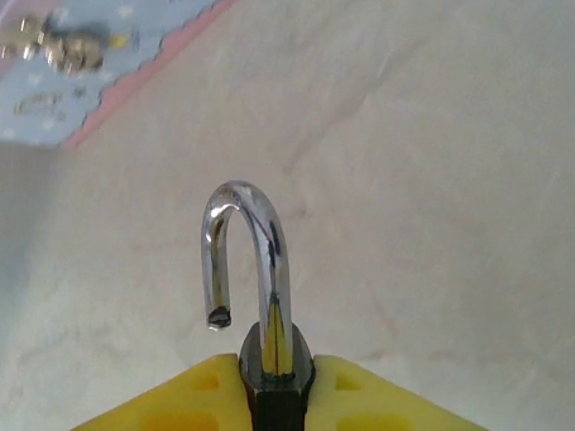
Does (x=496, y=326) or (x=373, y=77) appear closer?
(x=496, y=326)

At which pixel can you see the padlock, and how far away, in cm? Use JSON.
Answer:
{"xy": [274, 330], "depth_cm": 8.1}

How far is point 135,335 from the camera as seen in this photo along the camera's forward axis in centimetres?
23.5

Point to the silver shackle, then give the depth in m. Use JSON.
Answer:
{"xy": [245, 195], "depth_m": 0.083}

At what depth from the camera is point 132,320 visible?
0.779 feet

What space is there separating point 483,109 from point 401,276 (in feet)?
0.18

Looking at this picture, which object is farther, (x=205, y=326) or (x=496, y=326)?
(x=205, y=326)

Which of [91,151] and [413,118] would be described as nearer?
[413,118]

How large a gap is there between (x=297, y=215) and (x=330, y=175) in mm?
20

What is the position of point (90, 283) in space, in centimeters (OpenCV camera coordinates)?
(-10.4, 3.6, 25.8)

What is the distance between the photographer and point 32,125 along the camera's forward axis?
0.23 metres

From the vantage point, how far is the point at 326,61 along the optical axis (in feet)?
0.57

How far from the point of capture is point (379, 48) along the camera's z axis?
6.34 inches

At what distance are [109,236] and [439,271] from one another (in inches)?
6.55

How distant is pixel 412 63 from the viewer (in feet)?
0.51

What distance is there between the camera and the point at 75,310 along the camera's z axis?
26.7cm

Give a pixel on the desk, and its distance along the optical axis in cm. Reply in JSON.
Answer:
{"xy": [477, 147], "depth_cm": 14.4}

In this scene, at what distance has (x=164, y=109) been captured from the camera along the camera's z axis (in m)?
0.22

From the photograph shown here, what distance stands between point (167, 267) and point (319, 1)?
0.13 metres

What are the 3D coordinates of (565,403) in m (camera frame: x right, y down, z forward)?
(0.072, 0.049, 0.132)
